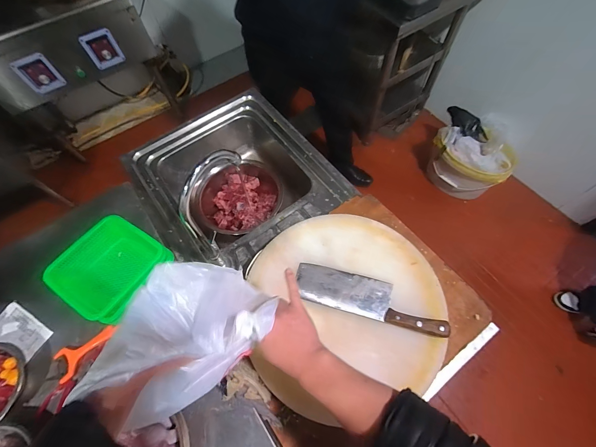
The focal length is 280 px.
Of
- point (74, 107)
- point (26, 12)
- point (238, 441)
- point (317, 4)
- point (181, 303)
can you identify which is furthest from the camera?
point (74, 107)

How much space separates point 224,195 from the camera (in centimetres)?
93.0

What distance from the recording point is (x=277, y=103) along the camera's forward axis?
3.511 feet

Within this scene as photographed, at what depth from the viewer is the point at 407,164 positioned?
5.827 ft

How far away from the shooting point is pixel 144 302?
0.36 meters

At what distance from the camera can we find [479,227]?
5.514 ft

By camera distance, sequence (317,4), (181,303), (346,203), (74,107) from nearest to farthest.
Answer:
(181,303) → (346,203) → (317,4) → (74,107)

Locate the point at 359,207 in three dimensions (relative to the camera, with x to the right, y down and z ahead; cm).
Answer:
(15.7, -4.1, 72.6)

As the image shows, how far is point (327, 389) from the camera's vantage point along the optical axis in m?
0.35

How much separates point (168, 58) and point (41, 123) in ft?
3.29

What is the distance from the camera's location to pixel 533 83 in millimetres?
1626

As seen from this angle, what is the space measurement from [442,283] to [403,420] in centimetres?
42.4

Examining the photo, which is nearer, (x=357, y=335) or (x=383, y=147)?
(x=357, y=335)

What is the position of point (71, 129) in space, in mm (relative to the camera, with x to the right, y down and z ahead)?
(-1690, -699, 2110)

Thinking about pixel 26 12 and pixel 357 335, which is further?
pixel 26 12

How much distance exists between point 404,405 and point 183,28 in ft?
9.04

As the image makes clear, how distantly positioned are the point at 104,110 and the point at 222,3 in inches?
48.62

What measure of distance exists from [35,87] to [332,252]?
1.71m

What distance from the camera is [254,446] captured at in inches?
20.31

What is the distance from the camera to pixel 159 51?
2.00 m

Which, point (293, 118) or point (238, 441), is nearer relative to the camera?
point (238, 441)

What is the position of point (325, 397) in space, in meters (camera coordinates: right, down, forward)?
(0.034, 0.214, 0.349)

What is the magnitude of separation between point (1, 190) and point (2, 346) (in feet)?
4.34
